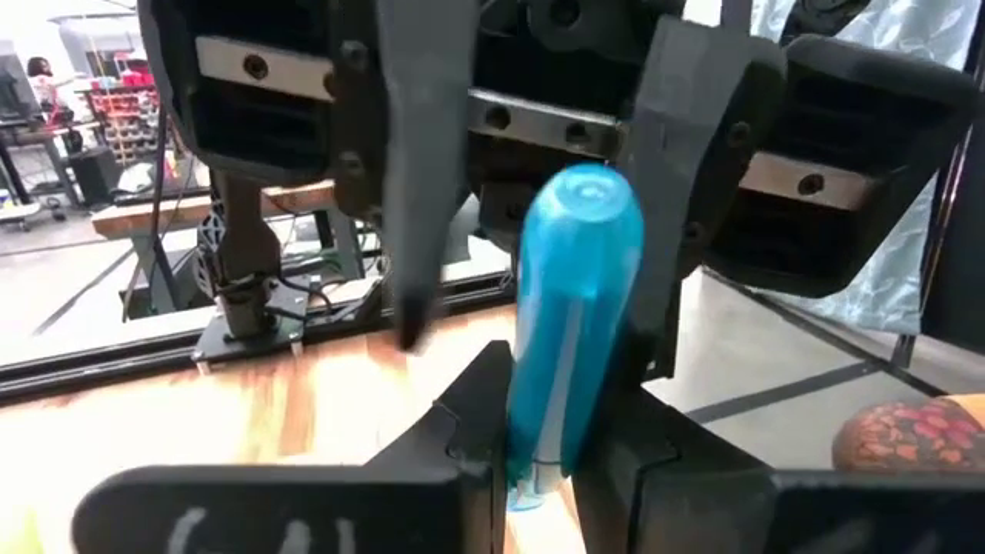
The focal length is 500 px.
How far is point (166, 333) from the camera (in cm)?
66.2
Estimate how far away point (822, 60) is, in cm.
11.1
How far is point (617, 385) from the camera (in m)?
0.082
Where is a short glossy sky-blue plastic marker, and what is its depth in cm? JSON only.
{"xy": [582, 225], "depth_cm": 5.5}
